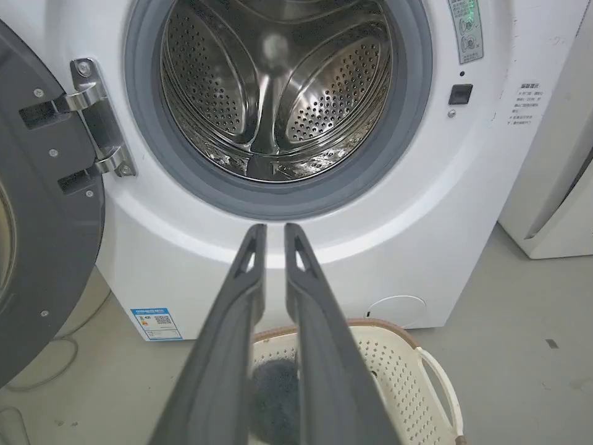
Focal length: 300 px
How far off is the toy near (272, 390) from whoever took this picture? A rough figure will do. 18 in
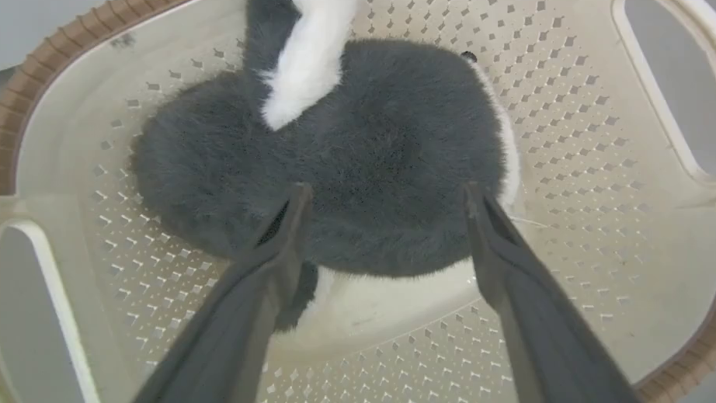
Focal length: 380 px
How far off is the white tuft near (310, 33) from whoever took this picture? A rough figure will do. 7 in
